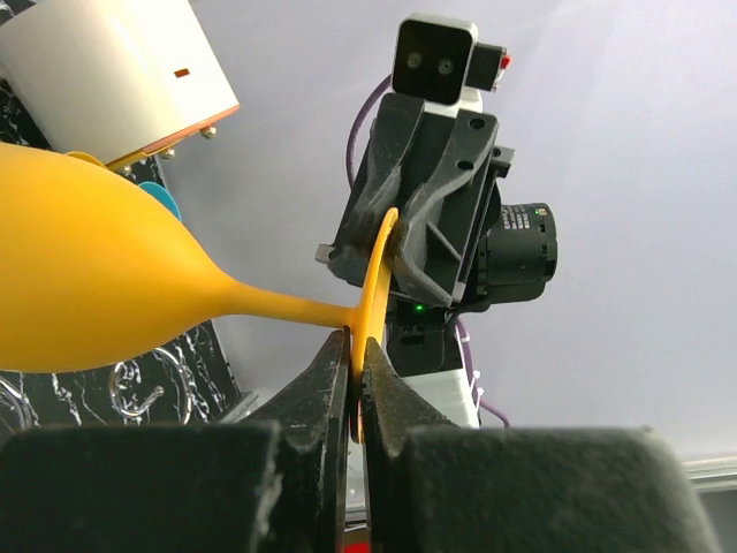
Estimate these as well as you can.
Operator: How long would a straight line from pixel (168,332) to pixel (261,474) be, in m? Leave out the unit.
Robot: 0.125
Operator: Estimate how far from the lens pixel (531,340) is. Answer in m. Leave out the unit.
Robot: 0.784
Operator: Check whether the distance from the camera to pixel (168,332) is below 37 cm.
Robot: Yes
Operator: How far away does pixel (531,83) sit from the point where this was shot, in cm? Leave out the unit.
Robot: 69.6
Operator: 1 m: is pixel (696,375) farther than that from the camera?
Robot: No
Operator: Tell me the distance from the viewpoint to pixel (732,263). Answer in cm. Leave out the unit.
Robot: 68.4
